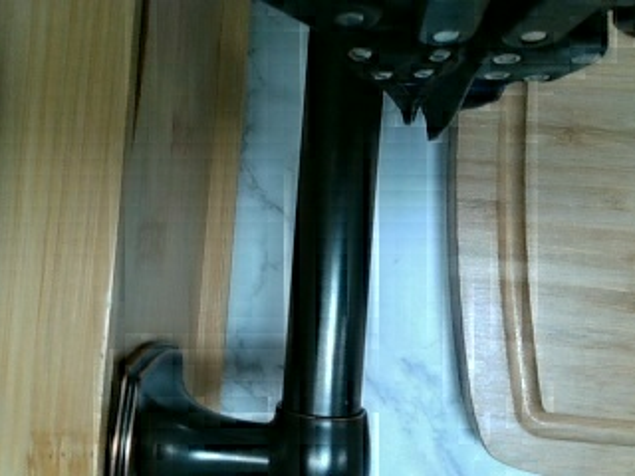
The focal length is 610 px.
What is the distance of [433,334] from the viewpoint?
28.2 cm

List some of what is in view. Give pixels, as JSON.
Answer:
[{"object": "handle", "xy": [332, 246]}]

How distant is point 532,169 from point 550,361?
3.25 inches

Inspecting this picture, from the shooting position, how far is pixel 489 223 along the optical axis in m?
0.268

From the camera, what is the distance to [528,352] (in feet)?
0.875

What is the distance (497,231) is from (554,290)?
35 mm

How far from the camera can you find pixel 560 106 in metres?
0.267

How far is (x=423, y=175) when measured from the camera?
28.3cm

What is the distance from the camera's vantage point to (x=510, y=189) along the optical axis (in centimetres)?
26.7

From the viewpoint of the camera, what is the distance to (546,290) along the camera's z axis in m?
0.266

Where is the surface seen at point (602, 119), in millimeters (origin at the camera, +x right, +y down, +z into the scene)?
(121, -50, 265)

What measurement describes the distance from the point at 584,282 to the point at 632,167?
2.08 inches

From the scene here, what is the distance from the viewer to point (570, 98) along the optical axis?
0.266m

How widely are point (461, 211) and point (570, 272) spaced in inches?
2.06

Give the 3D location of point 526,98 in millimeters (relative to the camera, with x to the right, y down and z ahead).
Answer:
(90, -61, 268)
